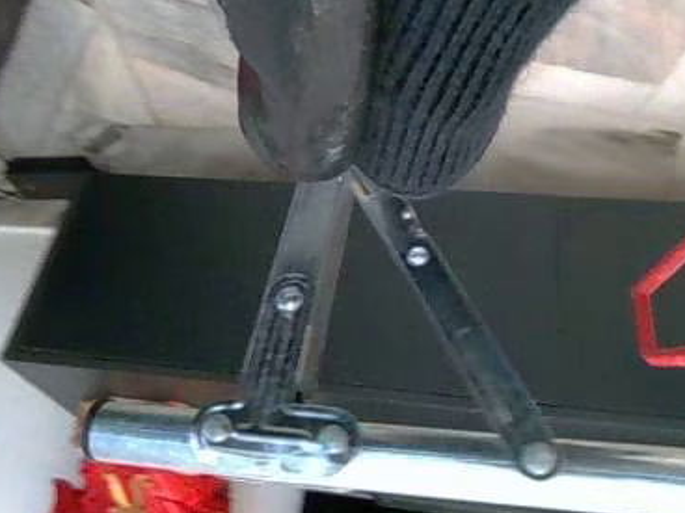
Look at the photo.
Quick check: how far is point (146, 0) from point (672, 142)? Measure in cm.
87.3
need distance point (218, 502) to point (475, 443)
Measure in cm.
91.9
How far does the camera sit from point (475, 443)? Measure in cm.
21.8
